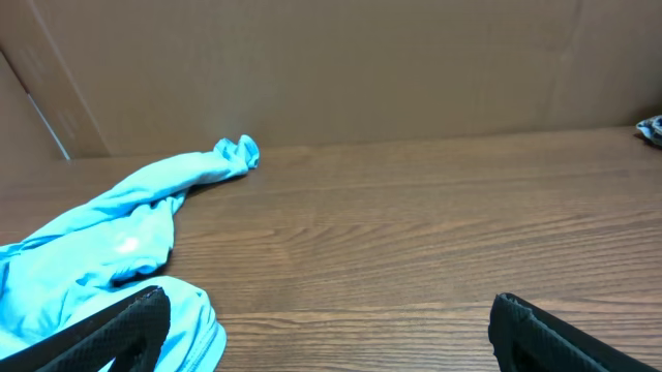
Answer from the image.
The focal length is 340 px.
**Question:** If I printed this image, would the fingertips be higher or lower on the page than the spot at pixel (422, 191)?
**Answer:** lower

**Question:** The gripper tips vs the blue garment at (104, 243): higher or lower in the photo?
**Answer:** lower

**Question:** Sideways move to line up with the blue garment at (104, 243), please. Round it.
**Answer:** 25 cm to the left

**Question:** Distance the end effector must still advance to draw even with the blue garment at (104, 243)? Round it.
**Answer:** 23 cm

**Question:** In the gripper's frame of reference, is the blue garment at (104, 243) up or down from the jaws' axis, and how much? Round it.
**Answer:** 15 cm down

